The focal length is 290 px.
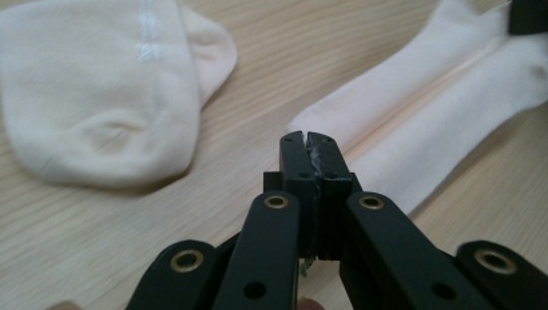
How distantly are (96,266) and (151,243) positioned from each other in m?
0.021

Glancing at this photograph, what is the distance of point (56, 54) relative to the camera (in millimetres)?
132

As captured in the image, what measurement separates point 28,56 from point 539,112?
32.7 cm

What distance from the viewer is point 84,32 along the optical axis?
0.453 ft

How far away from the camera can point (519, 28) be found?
172 millimetres

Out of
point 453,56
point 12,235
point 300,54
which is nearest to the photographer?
point 12,235

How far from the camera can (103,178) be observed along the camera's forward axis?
0.123 meters

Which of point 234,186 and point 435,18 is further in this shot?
point 435,18

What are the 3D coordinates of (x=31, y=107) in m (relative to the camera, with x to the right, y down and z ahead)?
(-0.103, -0.020, 0.123)

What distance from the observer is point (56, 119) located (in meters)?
0.126

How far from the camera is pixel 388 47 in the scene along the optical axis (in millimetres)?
220

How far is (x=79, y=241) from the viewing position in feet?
0.378

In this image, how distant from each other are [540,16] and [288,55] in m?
0.150

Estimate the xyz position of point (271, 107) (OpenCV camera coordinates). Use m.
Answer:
(-0.001, -0.027, 0.168)

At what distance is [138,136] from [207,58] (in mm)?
65

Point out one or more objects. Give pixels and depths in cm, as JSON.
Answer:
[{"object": "sock", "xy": [421, 118], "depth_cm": 14.0}]

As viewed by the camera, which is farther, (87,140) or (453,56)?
(453,56)

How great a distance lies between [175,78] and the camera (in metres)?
0.146
